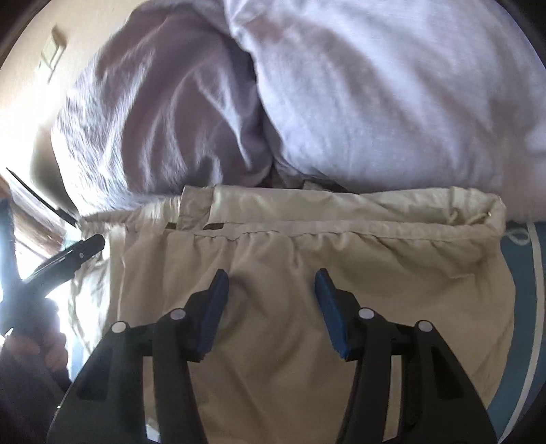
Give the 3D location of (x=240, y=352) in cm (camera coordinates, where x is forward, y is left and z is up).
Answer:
(9.7, 1.8, -7.1)

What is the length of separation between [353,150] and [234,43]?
19.4cm

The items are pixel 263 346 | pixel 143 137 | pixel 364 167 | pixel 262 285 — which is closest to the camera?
pixel 263 346

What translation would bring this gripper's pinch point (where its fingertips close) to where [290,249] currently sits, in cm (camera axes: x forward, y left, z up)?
(1.0, -1.0, 1.8)

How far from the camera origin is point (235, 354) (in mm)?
97

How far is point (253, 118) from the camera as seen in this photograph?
0.223m

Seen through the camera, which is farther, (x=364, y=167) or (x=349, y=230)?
(x=364, y=167)

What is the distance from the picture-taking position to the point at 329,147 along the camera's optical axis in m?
0.200

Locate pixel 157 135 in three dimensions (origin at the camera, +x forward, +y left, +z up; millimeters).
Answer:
(234, 157, 117)

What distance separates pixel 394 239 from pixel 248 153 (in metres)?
0.203

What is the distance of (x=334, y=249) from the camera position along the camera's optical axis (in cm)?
13.6

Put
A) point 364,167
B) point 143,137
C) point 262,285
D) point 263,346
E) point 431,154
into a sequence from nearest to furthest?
point 263,346 < point 262,285 < point 431,154 < point 364,167 < point 143,137

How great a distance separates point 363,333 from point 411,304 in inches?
2.74

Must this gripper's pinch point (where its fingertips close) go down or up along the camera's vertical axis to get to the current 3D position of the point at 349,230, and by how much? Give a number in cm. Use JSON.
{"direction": "up", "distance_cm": 3.0}

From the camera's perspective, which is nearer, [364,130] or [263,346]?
[263,346]

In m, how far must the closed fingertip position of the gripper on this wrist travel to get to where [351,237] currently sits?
0.059

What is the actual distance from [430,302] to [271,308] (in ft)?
0.354

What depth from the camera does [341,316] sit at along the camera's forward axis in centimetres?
7.7

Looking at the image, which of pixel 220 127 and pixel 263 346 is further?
pixel 220 127

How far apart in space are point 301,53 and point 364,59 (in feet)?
0.177

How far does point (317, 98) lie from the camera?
0.523ft

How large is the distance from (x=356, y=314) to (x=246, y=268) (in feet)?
0.247

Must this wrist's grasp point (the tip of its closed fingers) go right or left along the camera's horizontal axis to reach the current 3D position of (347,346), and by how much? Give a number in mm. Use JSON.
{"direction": "right", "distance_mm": 25}

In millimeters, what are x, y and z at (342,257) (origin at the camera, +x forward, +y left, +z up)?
(133, -46, -24)

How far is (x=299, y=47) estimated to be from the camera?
0.436ft

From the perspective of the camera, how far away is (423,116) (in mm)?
123

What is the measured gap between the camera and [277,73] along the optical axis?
15.9 cm
